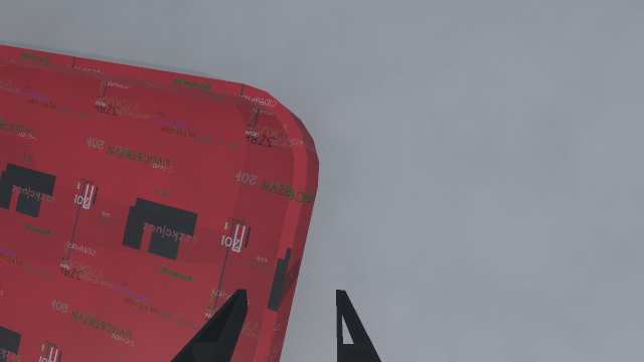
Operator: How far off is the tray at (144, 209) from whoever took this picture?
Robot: 16.6 centimeters
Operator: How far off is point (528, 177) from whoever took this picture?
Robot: 13.2 centimeters
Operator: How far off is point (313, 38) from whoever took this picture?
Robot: 15.4 centimeters
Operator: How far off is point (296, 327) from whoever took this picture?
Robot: 15.0 centimeters
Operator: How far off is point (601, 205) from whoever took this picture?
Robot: 12.6 centimeters
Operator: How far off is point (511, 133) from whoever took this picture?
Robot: 13.4 centimeters
